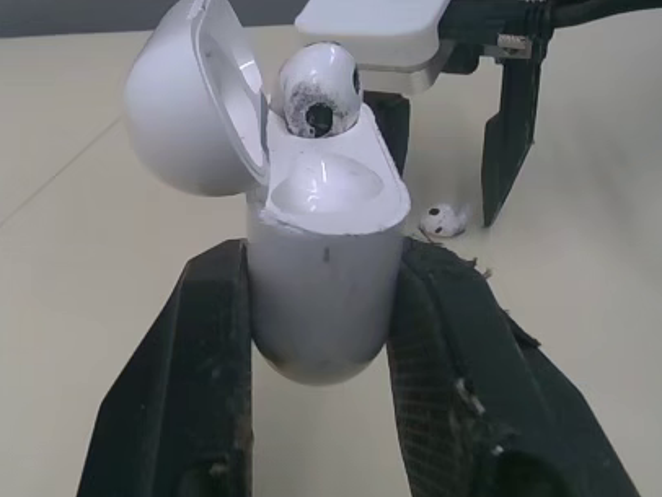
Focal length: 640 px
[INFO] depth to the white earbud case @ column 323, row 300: 7.9 cm
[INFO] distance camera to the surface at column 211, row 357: 6.8 cm
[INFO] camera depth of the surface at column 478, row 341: 7.0 cm
